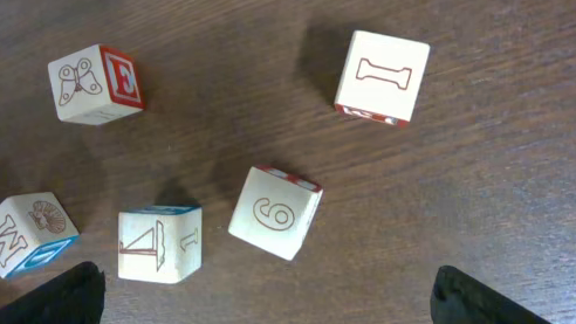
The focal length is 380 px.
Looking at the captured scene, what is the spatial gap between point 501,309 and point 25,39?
265mm

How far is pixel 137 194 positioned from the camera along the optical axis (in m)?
0.203

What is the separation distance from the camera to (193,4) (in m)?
0.197

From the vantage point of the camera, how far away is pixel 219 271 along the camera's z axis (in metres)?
0.196

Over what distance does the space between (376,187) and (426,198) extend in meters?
0.023

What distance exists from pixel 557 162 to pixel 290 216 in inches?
4.63

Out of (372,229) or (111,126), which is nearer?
(372,229)

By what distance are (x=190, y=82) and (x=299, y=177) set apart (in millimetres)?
76

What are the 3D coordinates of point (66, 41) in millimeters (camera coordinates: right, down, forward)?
(-130, -71, 211)

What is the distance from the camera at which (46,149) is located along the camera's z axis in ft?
0.702

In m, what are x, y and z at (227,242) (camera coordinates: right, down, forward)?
(-0.031, 0.041, 0.195)

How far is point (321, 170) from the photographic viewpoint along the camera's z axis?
186 millimetres

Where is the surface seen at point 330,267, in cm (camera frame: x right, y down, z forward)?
(2.0, 5.0, 18.6)

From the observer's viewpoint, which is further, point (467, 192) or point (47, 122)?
point (47, 122)

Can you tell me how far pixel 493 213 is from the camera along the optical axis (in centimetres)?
17.4

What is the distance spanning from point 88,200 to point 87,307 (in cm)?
14.0

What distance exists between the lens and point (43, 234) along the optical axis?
0.186 m

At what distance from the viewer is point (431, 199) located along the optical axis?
17.8 centimetres

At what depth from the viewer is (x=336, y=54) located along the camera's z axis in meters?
0.185

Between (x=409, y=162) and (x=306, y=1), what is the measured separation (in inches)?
3.66

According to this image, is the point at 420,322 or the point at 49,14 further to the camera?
the point at 49,14
